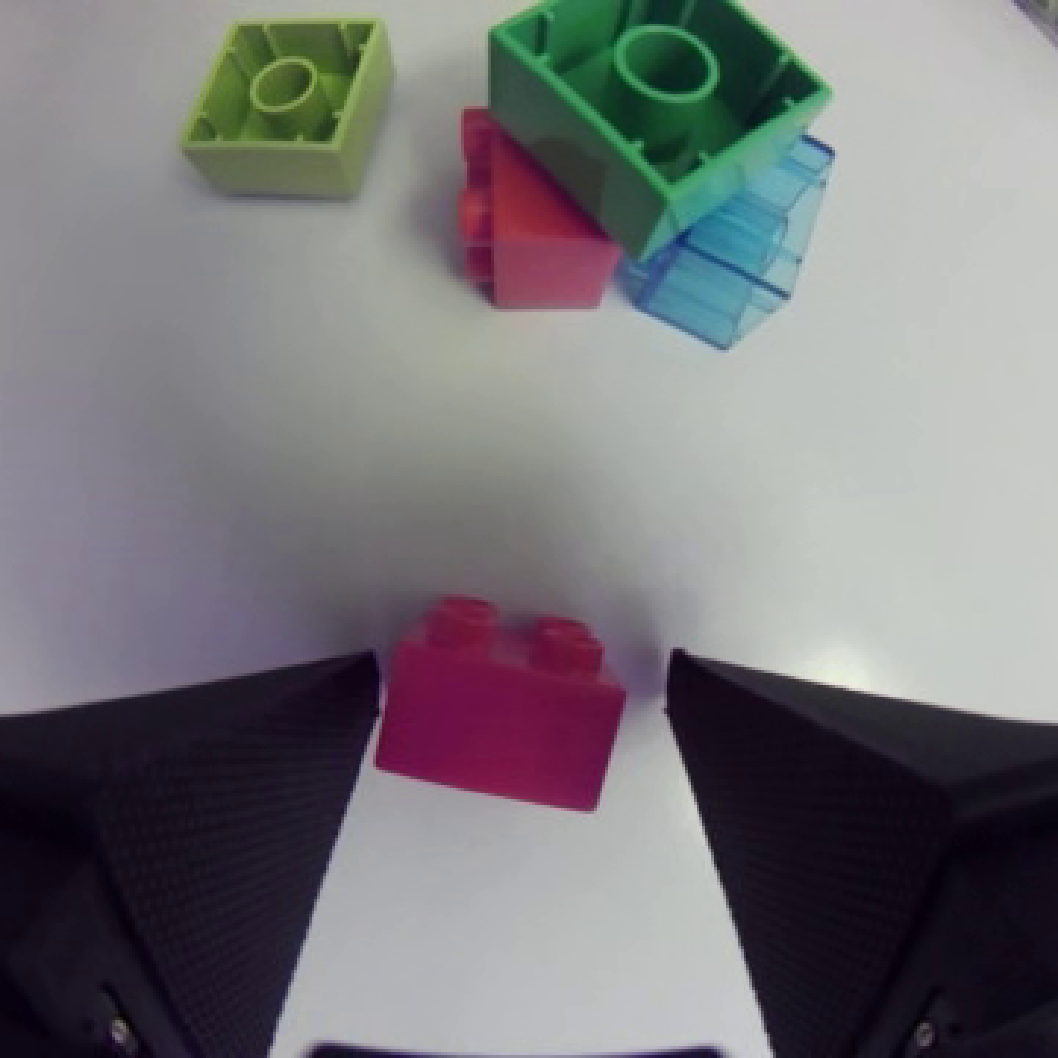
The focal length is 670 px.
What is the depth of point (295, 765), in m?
0.079
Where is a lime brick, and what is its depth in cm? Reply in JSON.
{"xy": [292, 95], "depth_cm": 10.7}
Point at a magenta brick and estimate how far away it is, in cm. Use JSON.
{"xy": [495, 721], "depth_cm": 8.6}
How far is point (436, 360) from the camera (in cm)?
11.9
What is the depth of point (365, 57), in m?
0.098
